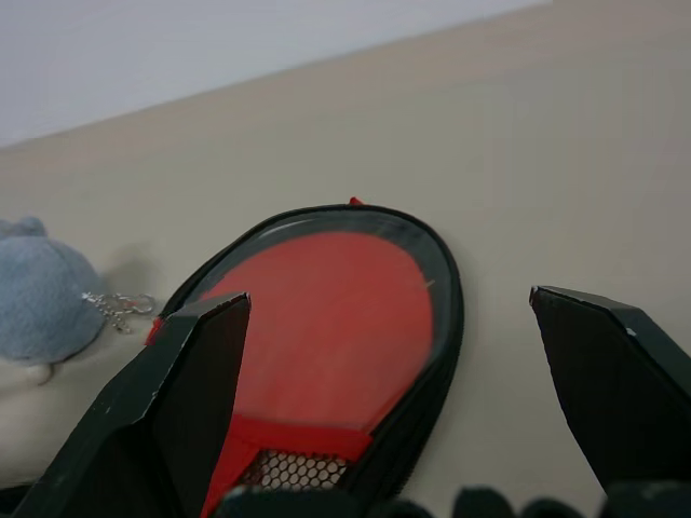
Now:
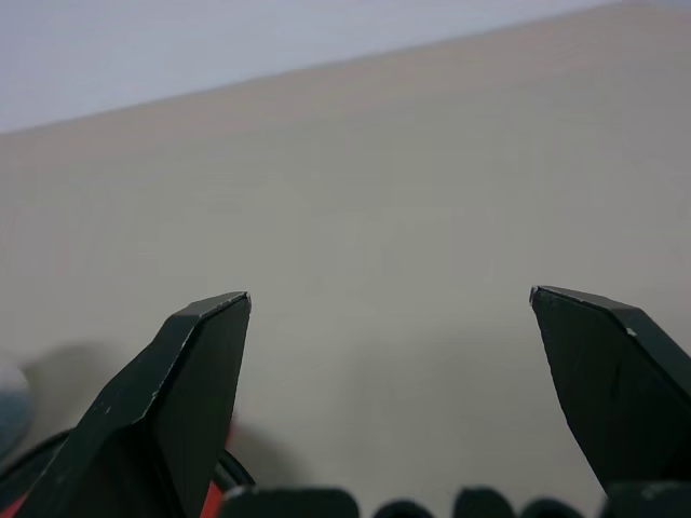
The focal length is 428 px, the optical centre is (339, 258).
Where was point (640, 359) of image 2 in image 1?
on the gripper
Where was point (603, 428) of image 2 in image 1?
on the gripper
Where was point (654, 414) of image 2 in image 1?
on the gripper
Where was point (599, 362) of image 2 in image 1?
on the gripper
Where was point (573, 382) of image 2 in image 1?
on the gripper
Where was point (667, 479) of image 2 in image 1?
on the gripper
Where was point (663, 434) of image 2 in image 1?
on the gripper
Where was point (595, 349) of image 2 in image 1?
on the gripper
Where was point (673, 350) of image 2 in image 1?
on the gripper
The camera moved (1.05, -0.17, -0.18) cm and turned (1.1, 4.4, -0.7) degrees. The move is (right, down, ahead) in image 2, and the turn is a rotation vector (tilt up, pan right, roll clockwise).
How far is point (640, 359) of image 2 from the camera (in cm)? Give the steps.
In image 1: it moves with the camera, so can't triangulate
Estimated depth ≈ 6.6 cm
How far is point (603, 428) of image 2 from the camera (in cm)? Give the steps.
In image 1: it moves with the camera, so can't triangulate
Estimated depth ≈ 7.4 cm
